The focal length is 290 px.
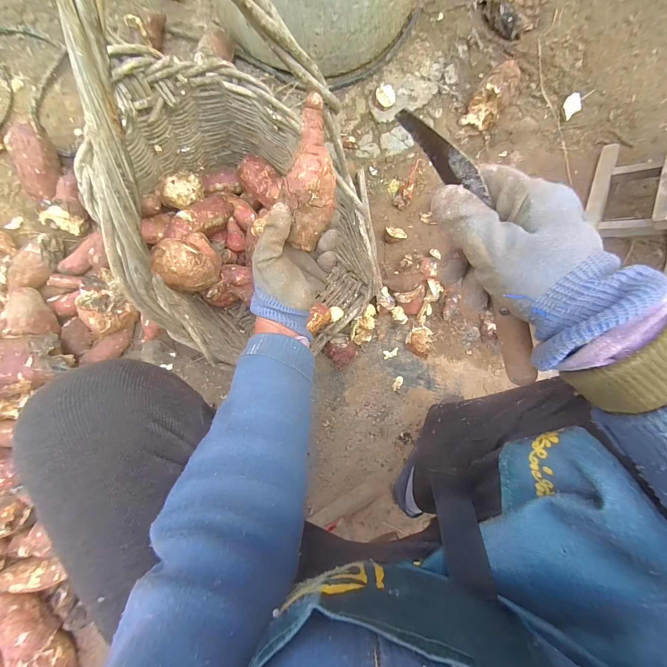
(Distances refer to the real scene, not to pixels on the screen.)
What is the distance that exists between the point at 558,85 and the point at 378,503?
1.03 metres

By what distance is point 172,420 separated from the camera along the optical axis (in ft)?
0.86

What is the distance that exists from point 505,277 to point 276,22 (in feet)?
0.82

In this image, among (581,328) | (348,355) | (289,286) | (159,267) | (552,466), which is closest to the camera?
(581,328)

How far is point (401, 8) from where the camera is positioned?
2.019 feet

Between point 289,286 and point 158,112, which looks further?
point 158,112

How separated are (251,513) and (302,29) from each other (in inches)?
31.75

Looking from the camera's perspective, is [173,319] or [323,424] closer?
[173,319]

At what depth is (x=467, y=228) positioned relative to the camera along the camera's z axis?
0.594 feet

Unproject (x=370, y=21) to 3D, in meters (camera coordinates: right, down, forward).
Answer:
(0.074, -0.622, 0.586)

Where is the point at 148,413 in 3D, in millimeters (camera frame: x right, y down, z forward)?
(-156, 67, 249)

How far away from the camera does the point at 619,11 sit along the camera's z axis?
677mm

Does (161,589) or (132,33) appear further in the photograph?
(132,33)

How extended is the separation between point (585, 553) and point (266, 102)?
60.2 cm

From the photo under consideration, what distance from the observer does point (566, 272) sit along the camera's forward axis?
0.16 meters

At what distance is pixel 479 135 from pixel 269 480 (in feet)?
2.78

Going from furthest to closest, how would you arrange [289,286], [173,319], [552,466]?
[173,319] → [289,286] → [552,466]

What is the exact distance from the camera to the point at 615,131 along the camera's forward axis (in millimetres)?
693

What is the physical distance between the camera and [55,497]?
0.21 meters

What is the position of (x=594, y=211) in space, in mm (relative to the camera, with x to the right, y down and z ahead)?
(589, -276, 665)

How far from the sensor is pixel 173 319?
0.41 metres

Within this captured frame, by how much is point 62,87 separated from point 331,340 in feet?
2.85

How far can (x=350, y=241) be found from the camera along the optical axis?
580 mm
